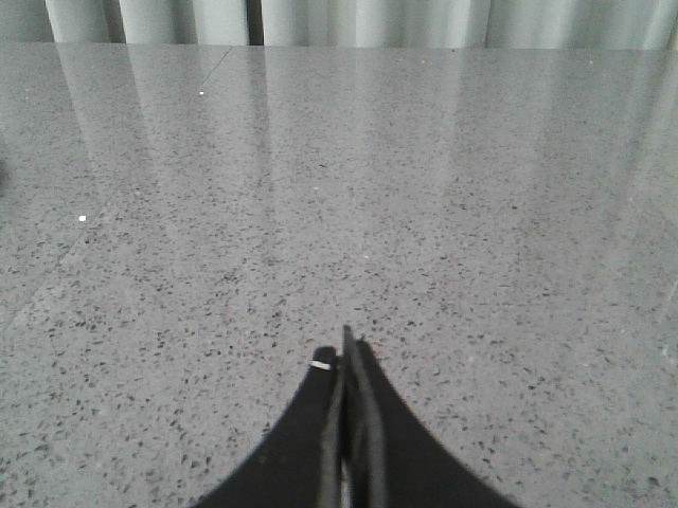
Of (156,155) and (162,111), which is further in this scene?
(162,111)

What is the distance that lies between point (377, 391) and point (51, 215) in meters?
0.259

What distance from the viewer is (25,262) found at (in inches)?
9.83

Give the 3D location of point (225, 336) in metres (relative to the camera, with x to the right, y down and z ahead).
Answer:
(-0.044, 0.038, 0.209)

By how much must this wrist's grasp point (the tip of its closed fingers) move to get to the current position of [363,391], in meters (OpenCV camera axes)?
(0.002, -0.006, -0.026)

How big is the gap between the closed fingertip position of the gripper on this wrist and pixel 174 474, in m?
0.076

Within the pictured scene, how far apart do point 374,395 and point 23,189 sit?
30.2 centimetres

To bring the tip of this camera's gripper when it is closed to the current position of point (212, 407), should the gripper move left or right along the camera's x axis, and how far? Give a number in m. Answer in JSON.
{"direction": "left", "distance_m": 0.045}

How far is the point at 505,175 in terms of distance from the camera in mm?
338

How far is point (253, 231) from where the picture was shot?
276 mm

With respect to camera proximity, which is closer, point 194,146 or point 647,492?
point 647,492

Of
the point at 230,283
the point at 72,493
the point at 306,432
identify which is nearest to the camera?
the point at 306,432

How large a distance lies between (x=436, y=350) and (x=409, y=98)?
0.323 meters

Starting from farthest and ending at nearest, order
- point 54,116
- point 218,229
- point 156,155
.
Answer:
point 54,116, point 156,155, point 218,229

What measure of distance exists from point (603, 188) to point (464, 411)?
208 millimetres

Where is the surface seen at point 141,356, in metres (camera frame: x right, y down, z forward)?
(-0.073, 0.043, 0.199)

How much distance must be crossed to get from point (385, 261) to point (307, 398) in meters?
0.168

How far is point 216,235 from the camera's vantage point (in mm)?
273

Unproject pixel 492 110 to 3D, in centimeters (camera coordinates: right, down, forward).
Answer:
(13.4, -11.2, 44.7)

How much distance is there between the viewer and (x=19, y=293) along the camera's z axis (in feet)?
0.755

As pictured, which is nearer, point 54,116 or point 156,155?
point 156,155

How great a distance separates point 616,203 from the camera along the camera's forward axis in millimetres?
306

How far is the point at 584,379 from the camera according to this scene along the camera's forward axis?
0.191m

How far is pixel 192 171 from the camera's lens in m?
0.338

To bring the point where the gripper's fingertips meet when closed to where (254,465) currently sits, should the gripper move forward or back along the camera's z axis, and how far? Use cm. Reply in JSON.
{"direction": "back", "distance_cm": 4.6}

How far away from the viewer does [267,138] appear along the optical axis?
39.0 centimetres

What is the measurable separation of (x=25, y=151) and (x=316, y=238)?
9.09 inches
